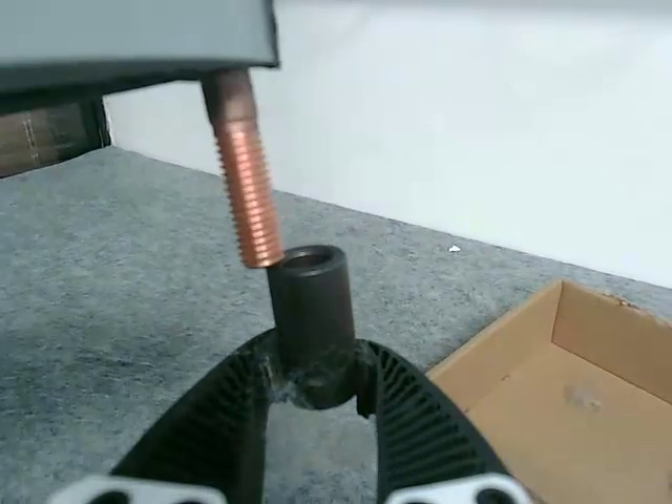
What's the z-distance of the brown cardboard box seen at 563,383 from the camera (centimetres)?
Answer:
around 29.5 centimetres
At what distance from the camera does the long copper-coloured bolt appear (centimetres)?
Answer:
around 10.1 centimetres
Can you estimate how long the long copper-coloured bolt is (centimetres)?
Answer:
around 4.2 centimetres
